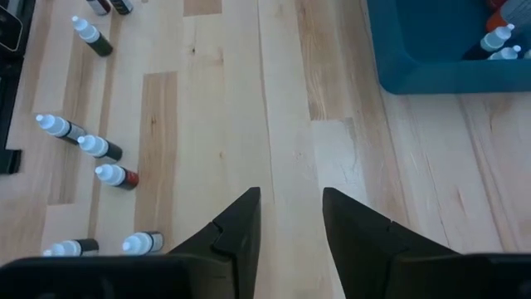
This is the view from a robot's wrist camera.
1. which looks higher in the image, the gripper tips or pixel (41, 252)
The gripper tips are higher in the image.
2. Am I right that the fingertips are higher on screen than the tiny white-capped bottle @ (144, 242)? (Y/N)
Y.
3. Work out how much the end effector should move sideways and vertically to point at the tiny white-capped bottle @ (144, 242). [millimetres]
Move 108 millimeters left and 88 millimeters down to align with the tiny white-capped bottle @ (144, 242).
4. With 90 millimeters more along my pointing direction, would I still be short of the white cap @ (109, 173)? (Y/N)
Y
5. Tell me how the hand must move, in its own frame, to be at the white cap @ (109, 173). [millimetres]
The fingertips will meet the white cap @ (109, 173) after a gripper-frame move of 142 millimeters left, 41 millimeters down and 108 millimeters forward.
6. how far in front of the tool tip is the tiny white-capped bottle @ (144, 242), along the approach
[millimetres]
Close to 80 millimeters.
